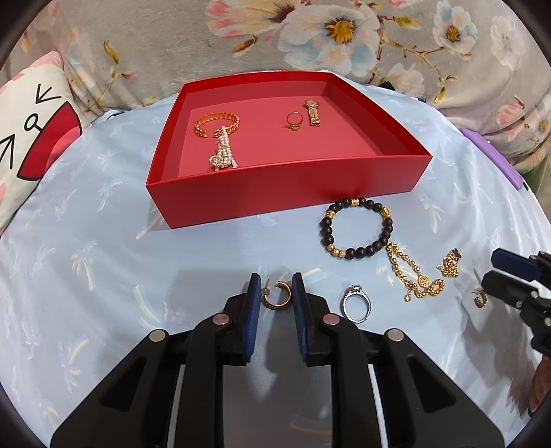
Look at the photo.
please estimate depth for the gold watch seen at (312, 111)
around 27.0 cm

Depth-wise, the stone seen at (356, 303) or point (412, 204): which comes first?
the stone seen at (356, 303)

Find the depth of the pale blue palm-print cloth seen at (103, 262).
around 12.9 cm

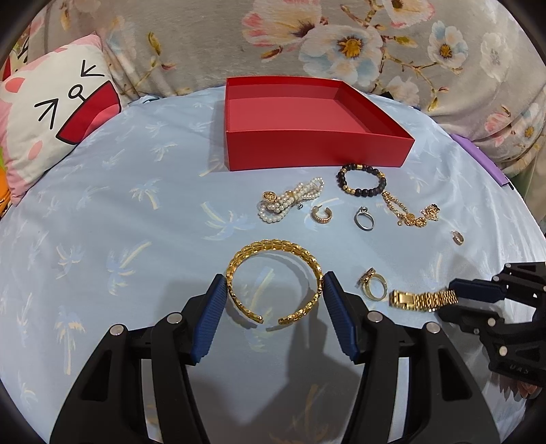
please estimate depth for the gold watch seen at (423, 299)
around 12.5 cm

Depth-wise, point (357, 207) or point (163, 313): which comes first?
point (163, 313)

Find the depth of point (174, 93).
around 43.8 cm

